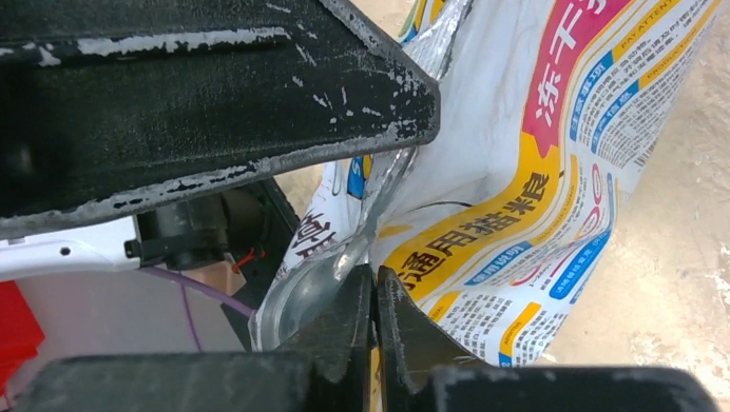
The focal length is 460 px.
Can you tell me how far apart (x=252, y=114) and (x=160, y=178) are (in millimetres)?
19

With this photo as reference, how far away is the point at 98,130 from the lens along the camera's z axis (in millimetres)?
74

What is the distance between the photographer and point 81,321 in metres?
0.581

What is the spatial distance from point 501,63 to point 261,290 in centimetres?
39.3

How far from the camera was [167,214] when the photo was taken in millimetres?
340

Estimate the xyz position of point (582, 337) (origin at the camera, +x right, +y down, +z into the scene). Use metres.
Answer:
(0.171, 0.103, 0.348)

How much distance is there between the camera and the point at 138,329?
0.539 m

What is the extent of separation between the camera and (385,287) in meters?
0.122

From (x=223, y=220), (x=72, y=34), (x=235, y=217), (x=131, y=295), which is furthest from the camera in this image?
(x=131, y=295)

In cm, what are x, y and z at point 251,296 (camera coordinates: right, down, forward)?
(-11.5, 9.3, 46.7)

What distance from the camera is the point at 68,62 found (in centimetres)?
6.9

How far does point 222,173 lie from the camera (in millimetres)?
82

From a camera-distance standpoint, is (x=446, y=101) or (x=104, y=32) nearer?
(x=104, y=32)

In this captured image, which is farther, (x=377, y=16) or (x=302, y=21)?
(x=377, y=16)

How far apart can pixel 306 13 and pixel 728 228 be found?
354 mm

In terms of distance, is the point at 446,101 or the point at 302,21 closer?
the point at 302,21

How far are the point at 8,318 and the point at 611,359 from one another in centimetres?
68.2

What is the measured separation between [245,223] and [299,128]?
1.164ft

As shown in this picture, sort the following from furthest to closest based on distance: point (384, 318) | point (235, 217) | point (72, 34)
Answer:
1. point (235, 217)
2. point (384, 318)
3. point (72, 34)

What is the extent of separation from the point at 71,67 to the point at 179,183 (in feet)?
0.074

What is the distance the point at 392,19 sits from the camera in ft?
1.377

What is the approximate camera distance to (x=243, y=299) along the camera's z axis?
1.546 ft

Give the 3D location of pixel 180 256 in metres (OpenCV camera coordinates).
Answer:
(-0.140, 0.039, 0.351)
